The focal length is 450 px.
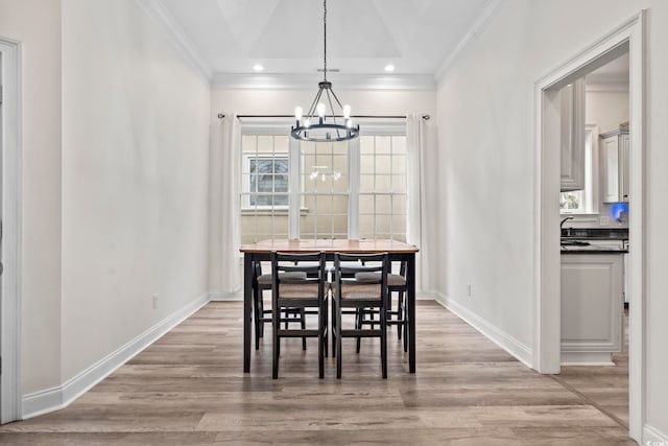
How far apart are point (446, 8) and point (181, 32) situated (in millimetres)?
2678

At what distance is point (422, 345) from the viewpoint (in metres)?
3.97

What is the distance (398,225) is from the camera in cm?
636

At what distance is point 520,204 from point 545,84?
36.0 inches

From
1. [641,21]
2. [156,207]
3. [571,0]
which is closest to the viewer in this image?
[641,21]

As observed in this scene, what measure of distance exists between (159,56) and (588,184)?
17.7 feet

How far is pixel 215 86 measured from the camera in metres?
6.07

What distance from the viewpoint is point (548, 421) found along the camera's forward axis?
247 cm

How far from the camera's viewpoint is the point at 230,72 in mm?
5992

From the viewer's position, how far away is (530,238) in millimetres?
3348

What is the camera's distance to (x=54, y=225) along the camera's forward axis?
2.55m

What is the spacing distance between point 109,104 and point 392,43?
3465 millimetres

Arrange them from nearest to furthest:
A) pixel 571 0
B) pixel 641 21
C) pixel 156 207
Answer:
pixel 641 21 < pixel 571 0 < pixel 156 207

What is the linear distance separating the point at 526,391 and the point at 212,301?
4.27m

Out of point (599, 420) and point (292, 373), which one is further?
point (292, 373)

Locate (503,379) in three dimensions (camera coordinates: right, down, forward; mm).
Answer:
(1187, 1096, 3115)

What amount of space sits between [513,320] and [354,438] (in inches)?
78.3

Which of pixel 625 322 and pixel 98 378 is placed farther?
pixel 625 322

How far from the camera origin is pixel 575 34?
2787mm

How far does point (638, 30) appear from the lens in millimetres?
2193

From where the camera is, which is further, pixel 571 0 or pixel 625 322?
pixel 625 322

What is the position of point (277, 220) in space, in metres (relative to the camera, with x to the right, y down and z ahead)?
(-0.81, -0.03, 6.32)

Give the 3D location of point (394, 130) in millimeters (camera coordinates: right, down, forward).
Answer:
(844, -1307, 6262)
